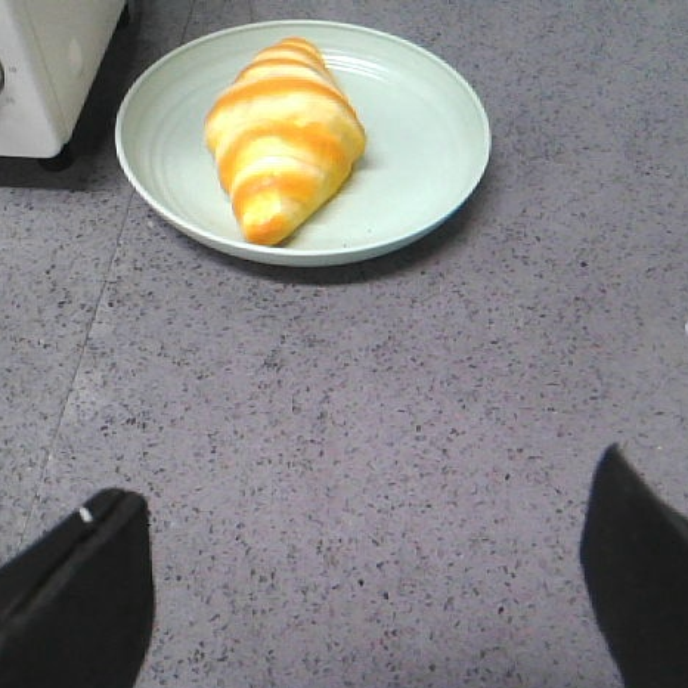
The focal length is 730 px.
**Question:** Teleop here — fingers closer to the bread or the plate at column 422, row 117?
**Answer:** bread

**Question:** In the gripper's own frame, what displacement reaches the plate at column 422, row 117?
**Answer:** 0.038 m to the right, then 0.042 m up, then 0.343 m forward

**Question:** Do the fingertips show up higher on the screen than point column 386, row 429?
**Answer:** no

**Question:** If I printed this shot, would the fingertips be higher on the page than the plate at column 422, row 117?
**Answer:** no

